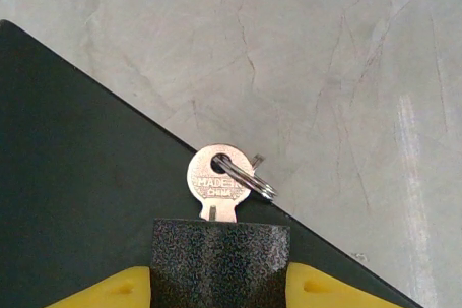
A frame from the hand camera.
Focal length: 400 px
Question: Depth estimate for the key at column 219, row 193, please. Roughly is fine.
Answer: I'd estimate 97 millimetres.

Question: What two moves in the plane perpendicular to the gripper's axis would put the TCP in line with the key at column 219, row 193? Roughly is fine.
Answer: Needs 0 millimetres right and 19 millimetres up to point at the key at column 219, row 193.

